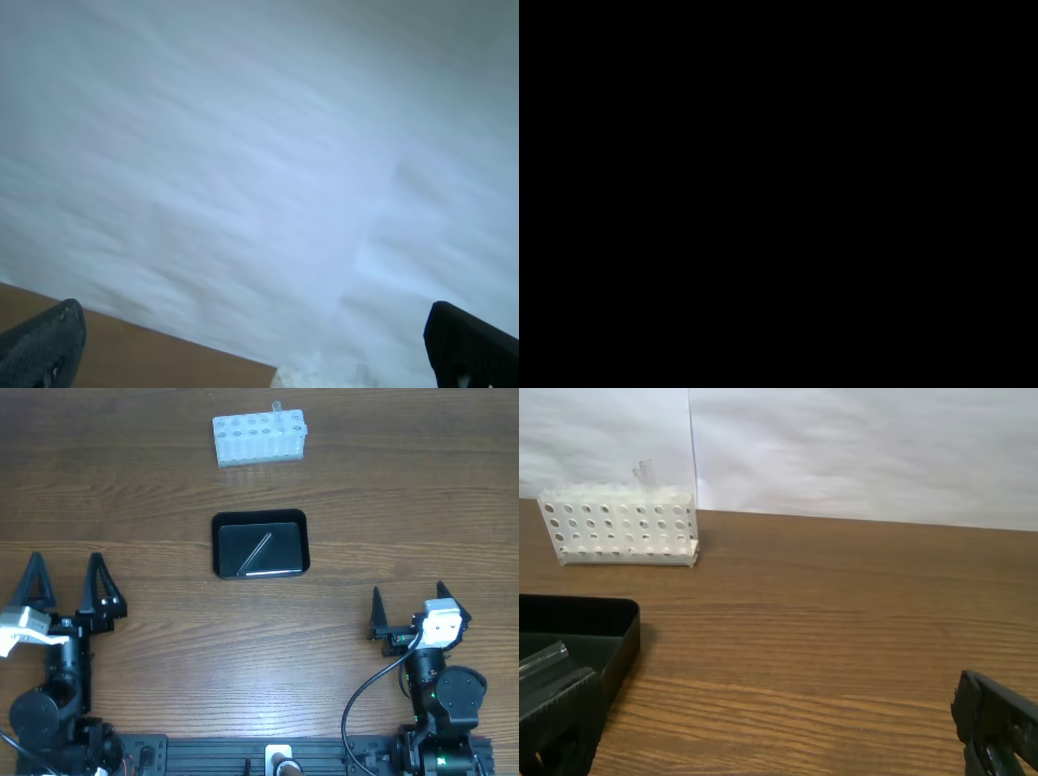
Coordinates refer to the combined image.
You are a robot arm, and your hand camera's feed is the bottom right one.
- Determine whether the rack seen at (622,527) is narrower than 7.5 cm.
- no
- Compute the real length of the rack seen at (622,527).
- about 19.3 cm
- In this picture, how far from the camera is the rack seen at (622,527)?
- about 45.7 cm
